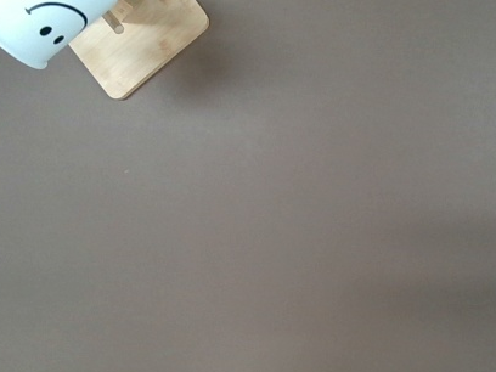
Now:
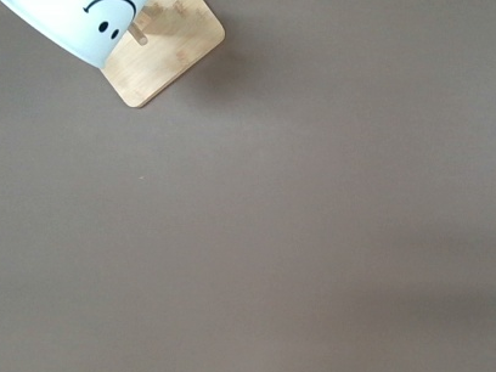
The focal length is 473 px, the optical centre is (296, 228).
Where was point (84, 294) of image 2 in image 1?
[70, 292]
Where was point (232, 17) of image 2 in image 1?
[217, 5]
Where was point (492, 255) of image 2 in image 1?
[487, 247]
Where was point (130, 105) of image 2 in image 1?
[113, 96]
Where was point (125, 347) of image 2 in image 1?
[114, 344]
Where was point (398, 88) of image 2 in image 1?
[388, 76]
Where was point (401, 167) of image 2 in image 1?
[392, 157]
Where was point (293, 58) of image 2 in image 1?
[280, 47]
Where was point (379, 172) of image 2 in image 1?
[370, 162]
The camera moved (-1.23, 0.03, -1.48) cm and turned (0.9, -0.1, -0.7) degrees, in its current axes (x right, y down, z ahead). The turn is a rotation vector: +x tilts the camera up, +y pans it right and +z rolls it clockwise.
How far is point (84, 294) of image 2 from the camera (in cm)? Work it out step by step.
Match in image 1: (70, 292)
Lens distortion: small
With the camera's turn undone = (70, 292) rotated by (-0.9, 0.1, 0.7) degrees = (70, 297)
Parallax in x = 70 − 84 = -14 px
Pixels from centre = 70 − 296 = -226 px
Depth = (focal length × move right − pixels from centre × move ahead) ÷ parallax = (473 × (-1.23) − (-226) × (-1.48)) ÷ (-14) = (-581.79 − 334.48) ÷ (-14) = -916.27 ÷ (-14) = 65.4 cm
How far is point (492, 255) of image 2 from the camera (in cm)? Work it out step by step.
Match in image 1: (487, 247)
Lens distortion: small
With the camera's turn undone = (487, 247) rotated by (-0.9, 0.1, 0.7) degrees = (488, 257)
Parallax in x = 488 − 492 = -4 px, too small to triangulate
Depth ≈ 62.8 cm
